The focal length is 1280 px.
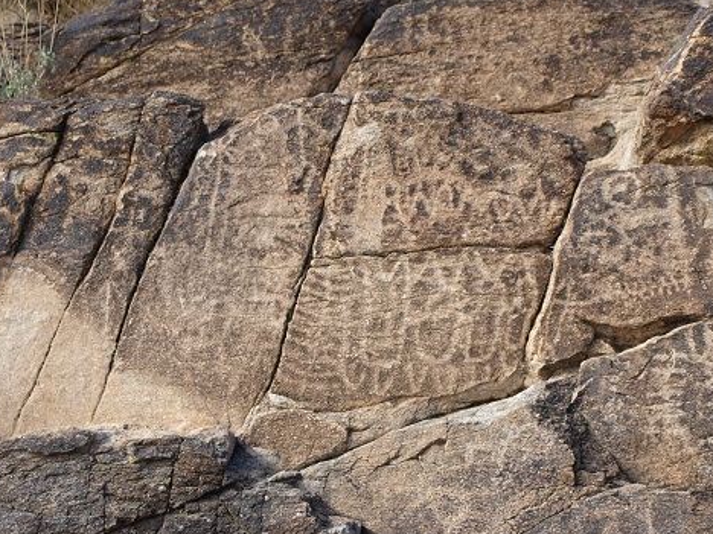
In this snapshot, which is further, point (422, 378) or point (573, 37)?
point (573, 37)

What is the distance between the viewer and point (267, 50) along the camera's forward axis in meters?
5.95

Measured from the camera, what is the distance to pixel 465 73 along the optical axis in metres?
5.61

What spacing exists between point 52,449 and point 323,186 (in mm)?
1395

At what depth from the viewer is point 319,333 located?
15.4 ft

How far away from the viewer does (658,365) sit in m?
4.32

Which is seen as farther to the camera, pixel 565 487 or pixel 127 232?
pixel 127 232

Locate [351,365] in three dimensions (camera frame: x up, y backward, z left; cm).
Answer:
(-36, -464, 2)

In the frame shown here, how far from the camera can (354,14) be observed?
235 inches

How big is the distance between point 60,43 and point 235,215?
200cm

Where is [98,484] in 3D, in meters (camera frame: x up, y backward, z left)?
(-0.75, -4.42, 0.88)

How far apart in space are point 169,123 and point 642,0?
2132 millimetres

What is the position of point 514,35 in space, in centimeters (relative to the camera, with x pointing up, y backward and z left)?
(101, -562, -69)

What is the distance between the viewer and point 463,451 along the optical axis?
14.4 feet

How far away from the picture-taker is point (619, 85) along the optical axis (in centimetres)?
548

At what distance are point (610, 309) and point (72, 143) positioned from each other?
2.26m

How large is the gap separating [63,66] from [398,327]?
2573 mm

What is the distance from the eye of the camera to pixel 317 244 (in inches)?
191

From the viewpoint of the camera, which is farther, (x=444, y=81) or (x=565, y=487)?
(x=444, y=81)

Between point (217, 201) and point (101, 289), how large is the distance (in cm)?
56

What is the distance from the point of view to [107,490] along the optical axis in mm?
4405
